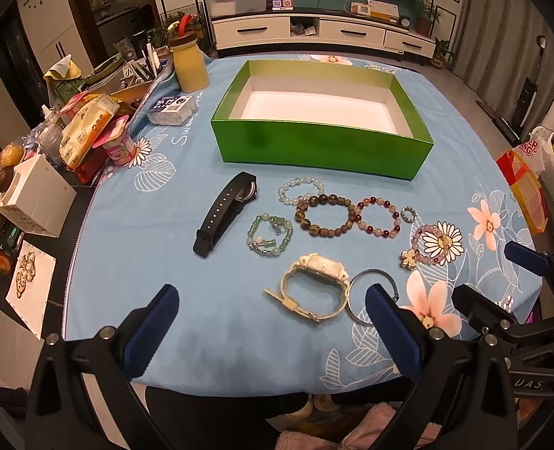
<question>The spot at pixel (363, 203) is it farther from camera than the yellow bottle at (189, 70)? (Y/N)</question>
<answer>N</answer>
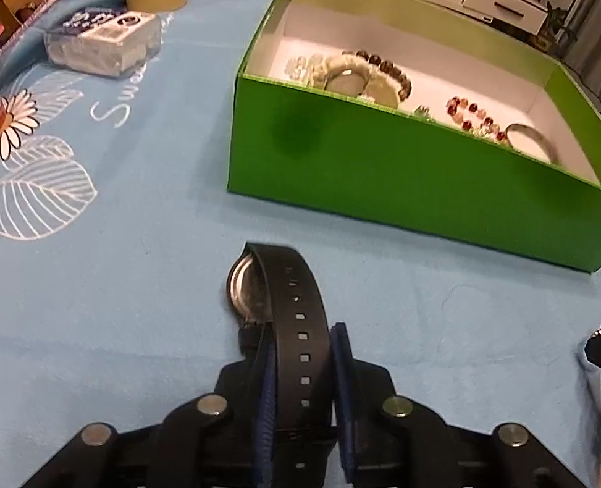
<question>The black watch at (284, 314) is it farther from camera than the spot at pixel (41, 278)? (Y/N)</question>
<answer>N</answer>
